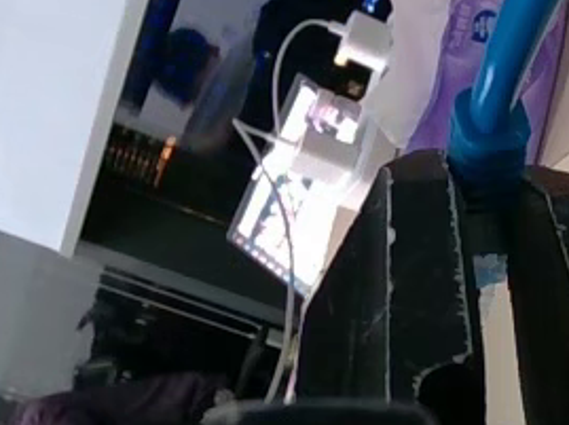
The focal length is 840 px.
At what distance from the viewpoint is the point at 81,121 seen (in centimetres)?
118.4

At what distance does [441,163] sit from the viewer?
0.307 ft

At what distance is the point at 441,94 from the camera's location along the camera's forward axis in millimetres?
417

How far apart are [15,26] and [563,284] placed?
1.12 meters

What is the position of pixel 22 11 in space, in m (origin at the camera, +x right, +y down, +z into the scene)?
(-0.322, -0.252, 1.091)

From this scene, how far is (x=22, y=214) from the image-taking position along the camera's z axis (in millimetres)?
1308

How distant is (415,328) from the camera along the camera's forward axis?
6.8 cm

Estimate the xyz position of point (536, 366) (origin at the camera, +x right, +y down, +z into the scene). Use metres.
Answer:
(0.025, 0.015, 0.081)

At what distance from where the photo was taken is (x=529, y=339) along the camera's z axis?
84mm

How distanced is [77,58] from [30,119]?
129mm

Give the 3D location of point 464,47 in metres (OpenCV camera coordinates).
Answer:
(0.094, -0.086, 0.426)

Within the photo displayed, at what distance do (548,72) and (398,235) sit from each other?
34.9 cm

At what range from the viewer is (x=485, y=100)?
0.09 meters

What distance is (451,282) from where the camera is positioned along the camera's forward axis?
0.07 m

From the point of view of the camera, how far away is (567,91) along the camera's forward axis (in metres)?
0.39

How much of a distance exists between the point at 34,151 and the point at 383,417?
4.008 feet
